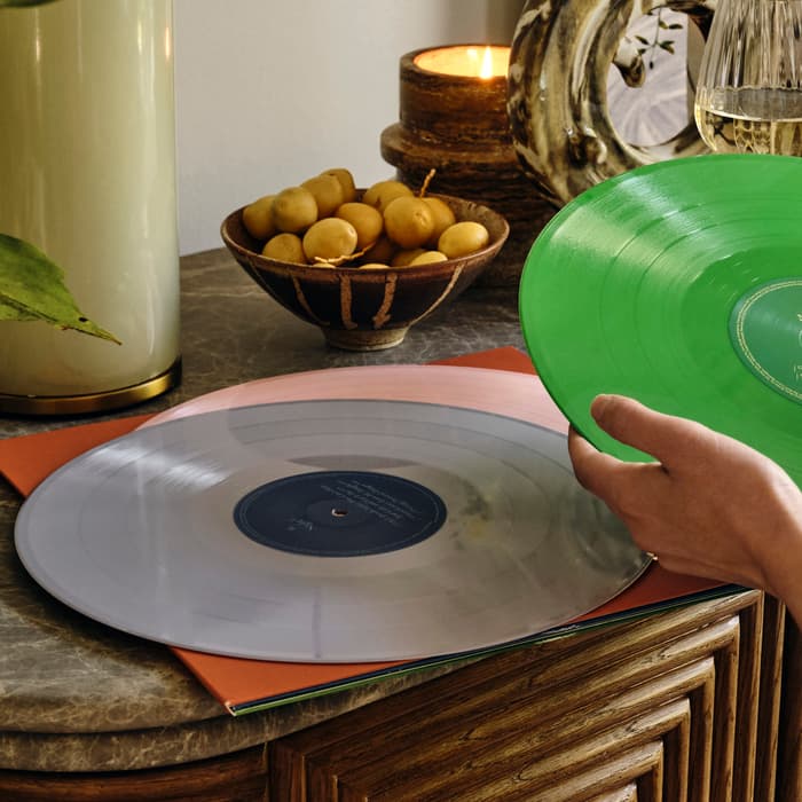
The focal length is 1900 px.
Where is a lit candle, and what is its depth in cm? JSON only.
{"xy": [465, 140], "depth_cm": 124.8}
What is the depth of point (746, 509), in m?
0.83
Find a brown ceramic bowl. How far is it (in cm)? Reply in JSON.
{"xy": [367, 289], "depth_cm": 107.5}
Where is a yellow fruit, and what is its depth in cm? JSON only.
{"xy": [329, 240], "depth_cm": 111.6}
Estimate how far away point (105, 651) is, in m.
0.82
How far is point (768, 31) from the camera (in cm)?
111.0
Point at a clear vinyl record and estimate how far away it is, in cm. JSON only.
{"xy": [328, 533], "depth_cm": 88.2}
